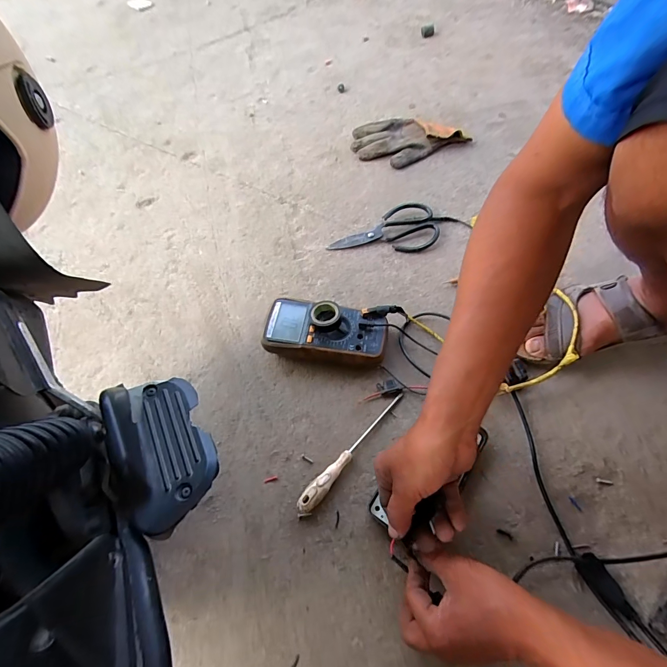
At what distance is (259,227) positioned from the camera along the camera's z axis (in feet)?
2.517

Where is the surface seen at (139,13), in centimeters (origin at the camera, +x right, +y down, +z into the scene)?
(-59.5, -98.1, 113.4)

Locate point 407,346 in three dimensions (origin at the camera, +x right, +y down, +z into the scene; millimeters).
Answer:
(119, 21, 591)

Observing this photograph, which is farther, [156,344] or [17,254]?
[156,344]

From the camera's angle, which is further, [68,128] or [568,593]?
[68,128]

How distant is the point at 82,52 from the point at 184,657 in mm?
1482

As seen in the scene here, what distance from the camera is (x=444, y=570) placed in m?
0.353

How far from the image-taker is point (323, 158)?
2.835ft

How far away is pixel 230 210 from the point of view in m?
0.797

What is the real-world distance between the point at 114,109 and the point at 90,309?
64.6cm

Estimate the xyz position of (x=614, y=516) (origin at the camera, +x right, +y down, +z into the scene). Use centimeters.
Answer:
(33.7, 22.0, 44.4)

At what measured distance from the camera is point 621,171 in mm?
218

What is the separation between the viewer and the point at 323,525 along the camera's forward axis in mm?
472

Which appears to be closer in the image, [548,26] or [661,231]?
[661,231]

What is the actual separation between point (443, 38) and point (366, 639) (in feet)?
4.263

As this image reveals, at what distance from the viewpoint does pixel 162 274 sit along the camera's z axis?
28.16 inches

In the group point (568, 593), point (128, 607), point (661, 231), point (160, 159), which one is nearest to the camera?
point (661, 231)

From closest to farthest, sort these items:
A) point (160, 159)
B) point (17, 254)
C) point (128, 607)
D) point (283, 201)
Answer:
point (128, 607), point (17, 254), point (283, 201), point (160, 159)

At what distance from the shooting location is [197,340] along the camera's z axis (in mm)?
638

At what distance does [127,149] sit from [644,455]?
3.891ft

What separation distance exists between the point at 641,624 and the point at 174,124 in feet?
4.138

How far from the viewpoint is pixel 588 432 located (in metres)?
0.497

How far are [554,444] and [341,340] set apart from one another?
0.322m
